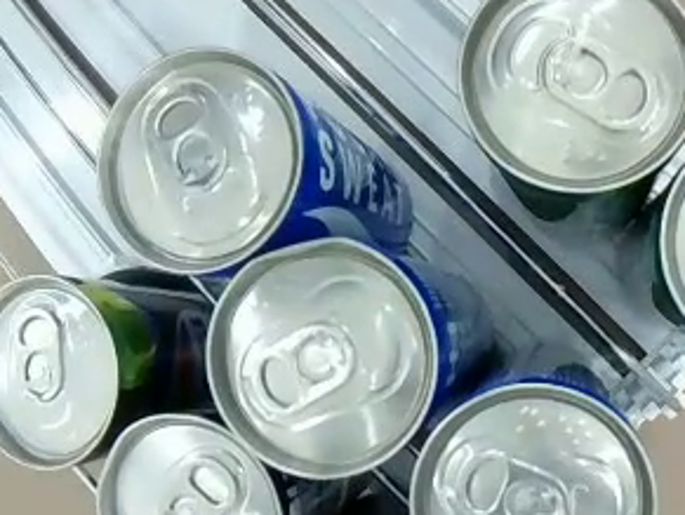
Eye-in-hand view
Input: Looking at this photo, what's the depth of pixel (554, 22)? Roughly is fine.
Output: Pixel (554, 22) sits about 17 cm away.
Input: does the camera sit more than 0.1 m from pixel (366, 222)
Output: Yes
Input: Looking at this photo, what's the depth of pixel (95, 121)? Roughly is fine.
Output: 35 cm, roughly.
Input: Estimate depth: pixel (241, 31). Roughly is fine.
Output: Roughly 34 cm.
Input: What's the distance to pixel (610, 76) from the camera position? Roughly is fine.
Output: Depth: 17 cm.
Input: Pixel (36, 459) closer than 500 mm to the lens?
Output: Yes
